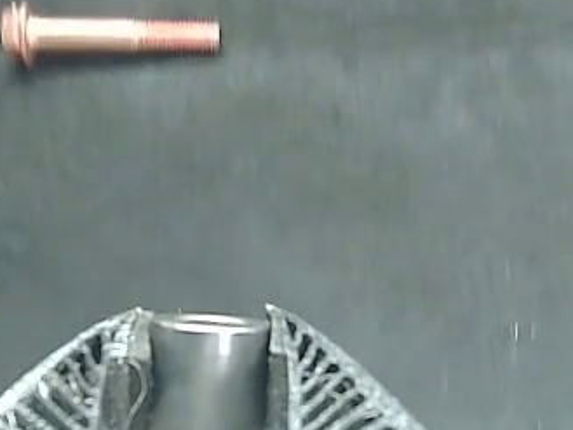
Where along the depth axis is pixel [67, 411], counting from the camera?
Around 4.3 inches
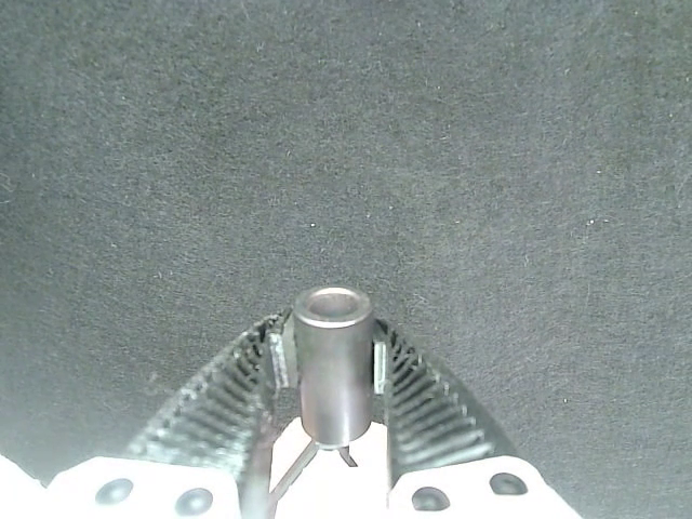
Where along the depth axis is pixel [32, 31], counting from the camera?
Around 6.4 inches
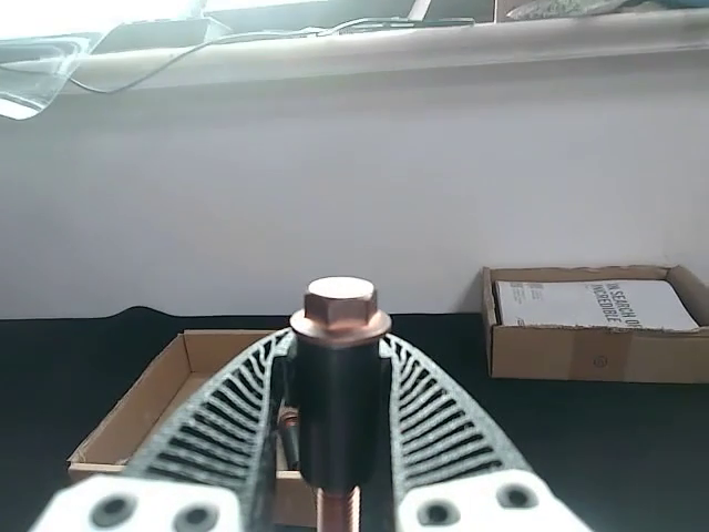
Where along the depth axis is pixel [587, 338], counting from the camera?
Around 15.4 inches
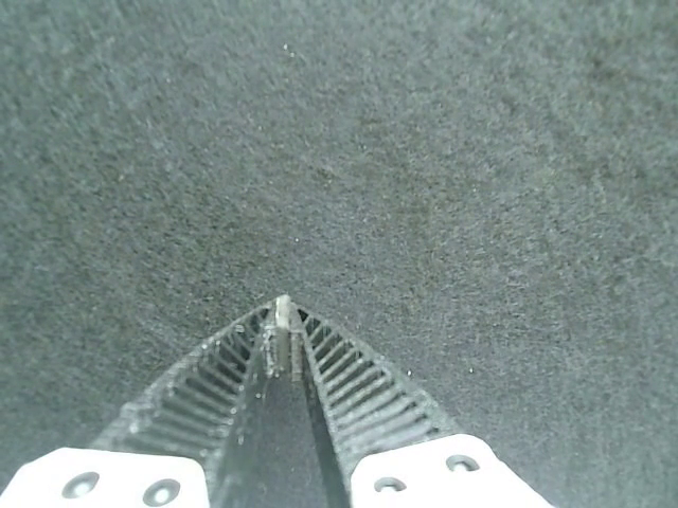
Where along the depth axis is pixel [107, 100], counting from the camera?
Around 4.7 inches
